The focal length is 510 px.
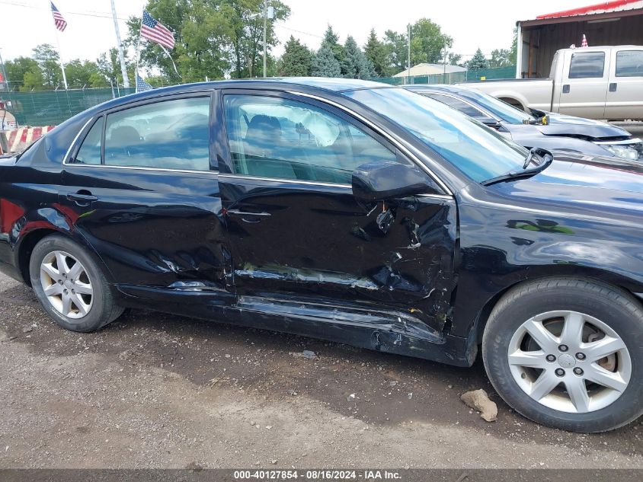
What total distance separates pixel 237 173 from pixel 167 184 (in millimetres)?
494

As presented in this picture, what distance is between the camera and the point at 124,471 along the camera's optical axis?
2361mm

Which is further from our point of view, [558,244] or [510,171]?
[510,171]

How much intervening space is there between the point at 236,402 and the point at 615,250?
6.65 feet

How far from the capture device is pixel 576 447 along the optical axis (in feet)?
7.78

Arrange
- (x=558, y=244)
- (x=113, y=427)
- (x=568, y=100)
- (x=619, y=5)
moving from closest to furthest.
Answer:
(x=558, y=244) < (x=113, y=427) < (x=568, y=100) < (x=619, y=5)

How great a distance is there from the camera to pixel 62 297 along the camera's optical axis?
3.69 m

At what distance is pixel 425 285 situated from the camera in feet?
8.51

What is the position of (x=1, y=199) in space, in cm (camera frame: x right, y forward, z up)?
(-234, 376, 31)

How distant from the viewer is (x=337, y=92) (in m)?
2.87

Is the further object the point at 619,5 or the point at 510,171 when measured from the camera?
the point at 619,5

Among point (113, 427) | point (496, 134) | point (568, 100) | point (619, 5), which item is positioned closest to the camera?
point (113, 427)

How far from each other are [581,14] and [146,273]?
16.5 m

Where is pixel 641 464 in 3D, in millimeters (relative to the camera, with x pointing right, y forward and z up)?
(1396, 2245, -973)

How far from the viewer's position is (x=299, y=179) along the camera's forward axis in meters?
2.83

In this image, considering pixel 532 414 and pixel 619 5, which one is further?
pixel 619 5

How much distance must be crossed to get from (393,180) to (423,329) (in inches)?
31.7

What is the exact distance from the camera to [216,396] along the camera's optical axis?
9.56ft

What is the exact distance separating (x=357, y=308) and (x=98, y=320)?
76.8 inches

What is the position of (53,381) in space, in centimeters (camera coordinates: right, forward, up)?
(-163, 314, -86)

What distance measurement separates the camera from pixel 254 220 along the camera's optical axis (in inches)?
115

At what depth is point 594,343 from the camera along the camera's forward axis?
2300mm

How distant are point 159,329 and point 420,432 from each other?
2.12 metres
